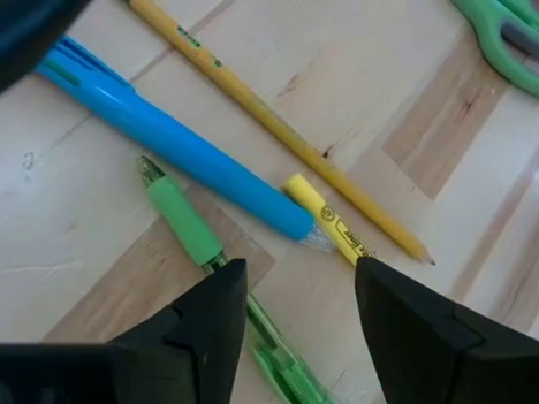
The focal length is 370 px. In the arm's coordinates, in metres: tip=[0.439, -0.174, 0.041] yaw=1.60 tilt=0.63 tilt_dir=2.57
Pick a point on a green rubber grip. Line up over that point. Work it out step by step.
Green rubber grip: pixel (202, 243)
Where the gripper would land: (254, 274)
Gap right in the image ≈ -0.023 m
Gap up in the image ≈ 0.012 m
Image right, in the arm's axes = (cos(yaw), sin(yaw)) = (cos(1.60), sin(1.60)) = (-0.029, 1.000)
Image up, in the arm's axes = (-sin(yaw), cos(yaw)) = (-1.000, -0.029)
Move = gap right × image right + gap up × image up = -0.023 × (-0.029, 1.000) + 0.012 × (-1.000, -0.029) = (-0.011, -0.023) m
New position = tip + move = (0.439, -0.174) + (-0.011, -0.023) = (0.428, -0.197) m
Distance to move = √((-0.011)² + (-0.023)²) = 0.025 m
Lined up before moving (within 0.02 m)? 0.025 ≥ 0.02, so no
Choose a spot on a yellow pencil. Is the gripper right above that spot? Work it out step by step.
Yellow pencil: pixel (187, 44)
Where the gripper would land: (254, 274)
Gap right in the image ≈ -0.030 m
Gap up in the image ≈ 0.091 m
Image right, in the arm's axes = (cos(yaw), sin(yaw)) = (cos(1.60), sin(1.60)) = (-0.029, 1.000)
Image up, in the arm's axes = (-sin(yaw), cos(yaw)) = (-1.000, -0.029)
Move = gap right × image right + gap up × image up = -0.030 × (-0.029, 1.000) + 0.091 × (-1.000, -0.029) = (-0.090, -0.033) m
New position = tip + move = (0.439, -0.174) + (-0.090, -0.033) = (0.349, -0.207) m
Distance to move = √((-0.090)² + (-0.033)²) = 0.096 m
Lined up (within 0.02 m)? 0.096 ≥ 0.02, so no
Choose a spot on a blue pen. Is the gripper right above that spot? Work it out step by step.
Blue pen: pixel (71, 67)
Where the gripper would land: (254, 274)
Gap right in the image ≈ -0.070 m
Gap up in the image ≈ 0.070 m
Image right, in the arm's axes = (cos(yaw), sin(yaw)) = (cos(1.60), sin(1.60)) = (-0.029, 1.000)
Image up, in the arm's axes = (-sin(yaw), cos(yaw)) = (-1.000, -0.029)
Move = gap right × image right + gap up × image up = -0.070 × (-0.029, 1.000) + 0.070 × (-1.000, -0.029) = (-0.068, -0.072) m
New position = tip + move = (0.439, -0.174) + (-0.068, -0.072) = (0.371, -0.246) m
Distance to move = √((-0.068)² + (-0.072)²) = 0.099 m
Lined up (within 0.02 m)? 0.099 ≥ 0.02, so no
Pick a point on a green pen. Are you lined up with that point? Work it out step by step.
Green pen: pixel (286, 370)
Where the gripper would land: (254, 274)
Gap right in the image ≈ 0.011 m
Gap up in the image ≈ -0.036 m
Image right, in the arm's axes = (cos(yaw), sin(yaw)) = (cos(1.60), sin(1.60)) = (-0.029, 1.000)
Image up, in the arm's axes = (-sin(yaw), cos(yaw)) = (-1.000, -0.029)
Move = gap right × image right + gap up × image up = 0.011 × (-0.029, 1.000) + (-0.036) × (-1.000, -0.029) = (0.036, 0.012) m
New position = tip + move = (0.439, -0.174) + (0.036, 0.012) = (0.475, -0.162) m
Distance to move = √(0.036² + 0.012²) = 0.038 m
Lined up (within 0.02 m)? 0.038 ≥ 0.02, so no
